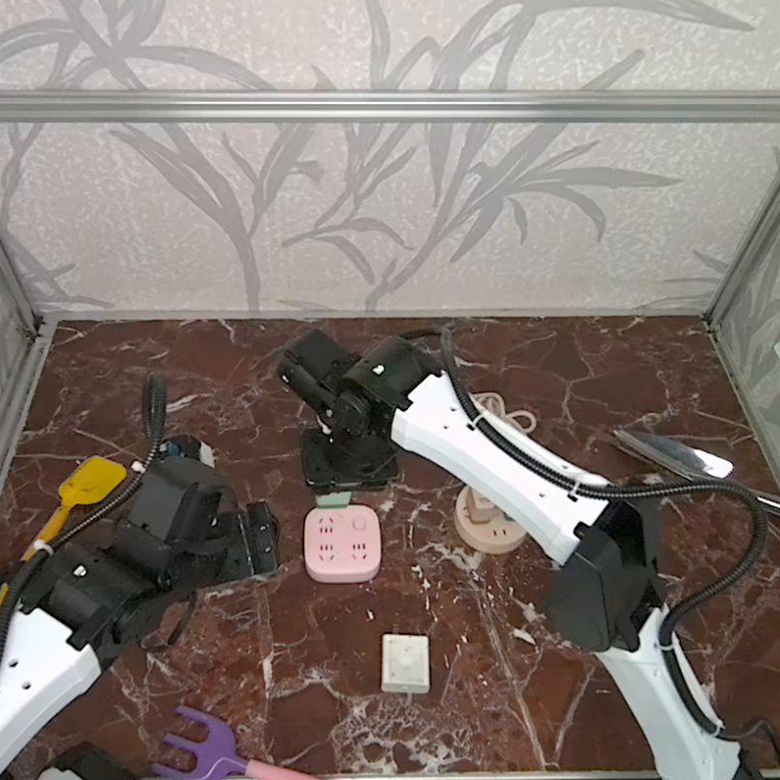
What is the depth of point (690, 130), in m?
1.030
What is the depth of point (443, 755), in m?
0.805
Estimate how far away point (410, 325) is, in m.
1.236
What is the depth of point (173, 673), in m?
0.861
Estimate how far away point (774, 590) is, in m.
0.933
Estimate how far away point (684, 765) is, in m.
0.635
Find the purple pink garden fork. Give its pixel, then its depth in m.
(217, 762), 0.780 m
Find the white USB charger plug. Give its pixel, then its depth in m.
(404, 660), 0.844 m
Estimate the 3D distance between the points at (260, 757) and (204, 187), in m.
0.776
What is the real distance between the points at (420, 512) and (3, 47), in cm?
82.0
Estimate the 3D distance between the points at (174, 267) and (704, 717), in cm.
96.4
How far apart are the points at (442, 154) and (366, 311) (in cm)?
32.3
